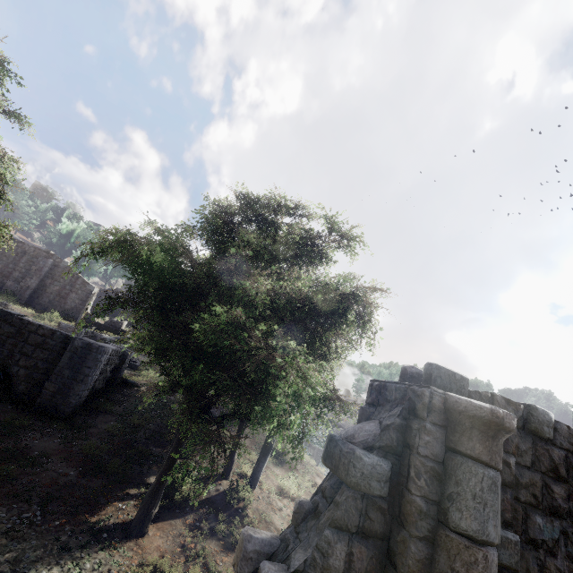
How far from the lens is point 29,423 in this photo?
10492 mm

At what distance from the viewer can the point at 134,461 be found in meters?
10.5

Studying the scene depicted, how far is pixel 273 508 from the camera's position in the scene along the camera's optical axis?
418 inches

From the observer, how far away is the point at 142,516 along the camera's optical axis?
7.74 meters

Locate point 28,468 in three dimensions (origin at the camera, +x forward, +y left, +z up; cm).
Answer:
(854, 770, -543)

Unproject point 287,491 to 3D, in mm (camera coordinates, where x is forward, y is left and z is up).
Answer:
(12273, -58, -8764)

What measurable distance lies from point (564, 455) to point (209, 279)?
656 cm

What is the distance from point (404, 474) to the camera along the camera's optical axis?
10.4 ft

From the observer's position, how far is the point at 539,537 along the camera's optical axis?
348 cm

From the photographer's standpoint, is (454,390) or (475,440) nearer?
(475,440)

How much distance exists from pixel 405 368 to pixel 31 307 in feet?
119

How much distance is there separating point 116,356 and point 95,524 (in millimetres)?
10164

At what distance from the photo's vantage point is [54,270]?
30875 millimetres

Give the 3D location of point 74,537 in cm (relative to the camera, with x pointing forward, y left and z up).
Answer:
(691, 510, -605)

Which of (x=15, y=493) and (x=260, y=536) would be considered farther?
(x=15, y=493)

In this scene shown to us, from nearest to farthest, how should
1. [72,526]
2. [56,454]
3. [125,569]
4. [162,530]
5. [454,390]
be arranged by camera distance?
[454,390], [125,569], [72,526], [162,530], [56,454]

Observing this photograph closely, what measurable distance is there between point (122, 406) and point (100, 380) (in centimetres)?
185

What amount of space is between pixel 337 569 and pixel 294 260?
6.61 m

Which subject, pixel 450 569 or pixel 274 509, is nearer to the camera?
pixel 450 569

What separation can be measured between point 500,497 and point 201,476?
1048 centimetres

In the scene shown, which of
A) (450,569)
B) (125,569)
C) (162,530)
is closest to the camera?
(450,569)

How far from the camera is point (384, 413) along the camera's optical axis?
374 centimetres

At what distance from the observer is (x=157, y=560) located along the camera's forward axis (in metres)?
7.11
